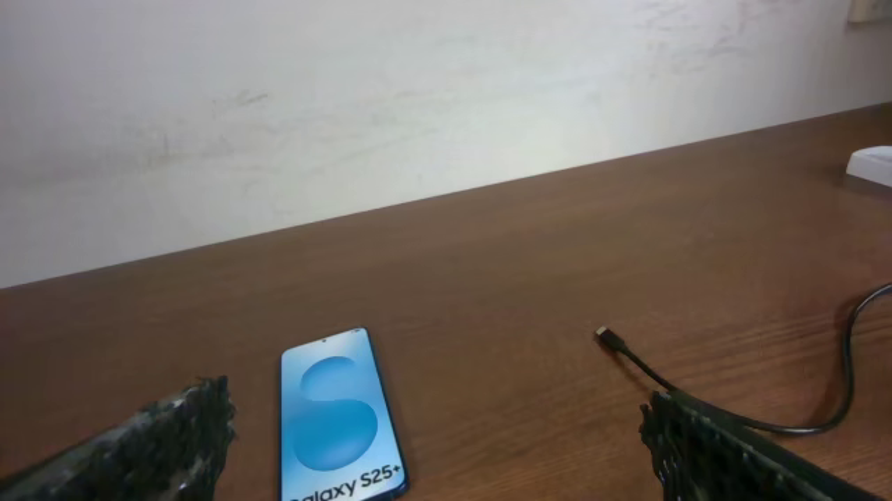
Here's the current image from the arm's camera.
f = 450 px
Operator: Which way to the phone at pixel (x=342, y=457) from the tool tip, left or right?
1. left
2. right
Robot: 1
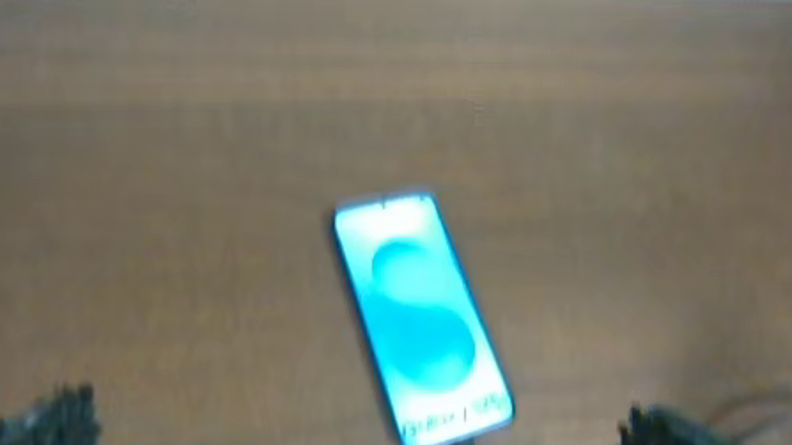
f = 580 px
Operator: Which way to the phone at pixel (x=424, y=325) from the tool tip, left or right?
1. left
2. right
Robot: 2
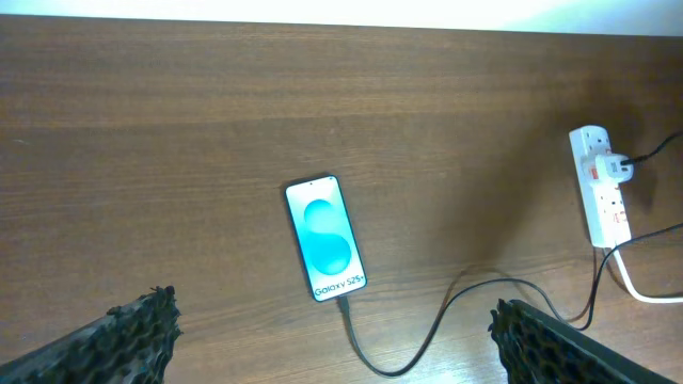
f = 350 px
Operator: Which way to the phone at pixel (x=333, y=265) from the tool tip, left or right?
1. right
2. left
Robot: 2
